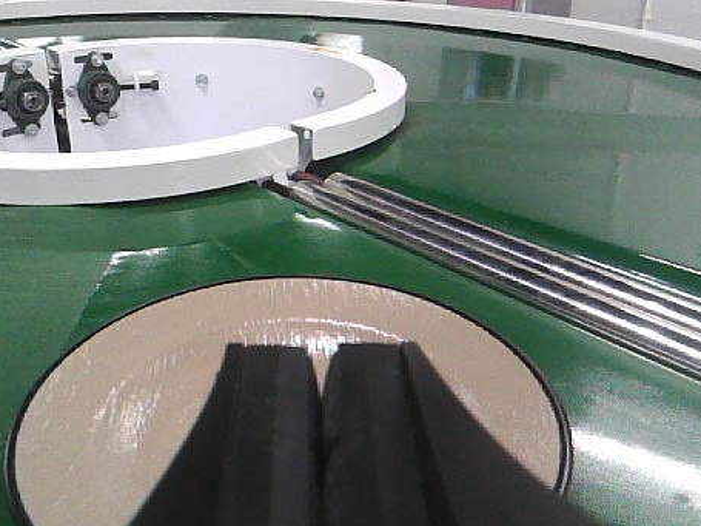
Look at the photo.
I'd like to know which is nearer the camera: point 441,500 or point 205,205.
Point 441,500.

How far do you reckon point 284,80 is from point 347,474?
104.0 centimetres.

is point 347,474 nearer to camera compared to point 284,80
Yep.

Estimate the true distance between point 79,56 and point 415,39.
59.4 centimetres.

